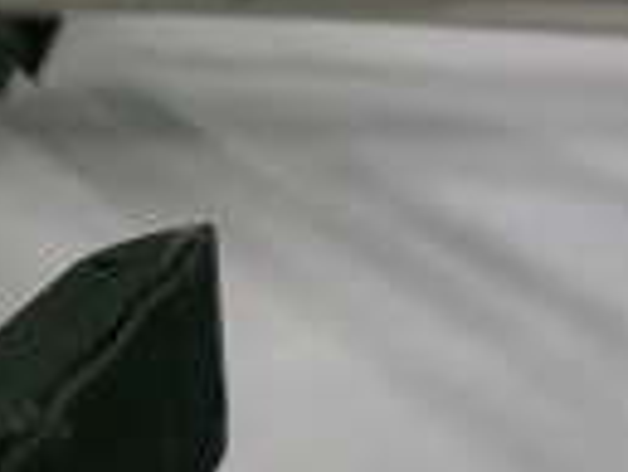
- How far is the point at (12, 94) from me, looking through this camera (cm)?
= 39.2
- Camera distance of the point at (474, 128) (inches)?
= 12.2
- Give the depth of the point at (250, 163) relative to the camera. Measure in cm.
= 32.5
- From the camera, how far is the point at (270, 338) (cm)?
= 26.7
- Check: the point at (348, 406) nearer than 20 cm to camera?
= No.
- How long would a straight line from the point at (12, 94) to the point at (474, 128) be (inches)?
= 6.8
